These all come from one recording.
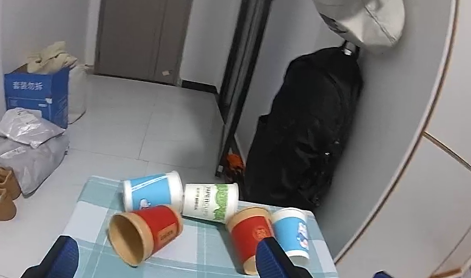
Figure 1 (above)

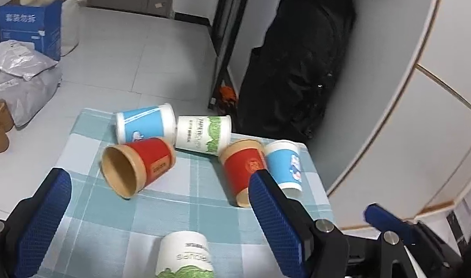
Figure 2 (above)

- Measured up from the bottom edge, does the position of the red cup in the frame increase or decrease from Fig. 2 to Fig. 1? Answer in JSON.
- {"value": "decrease"}
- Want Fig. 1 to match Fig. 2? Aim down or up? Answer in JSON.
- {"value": "down"}
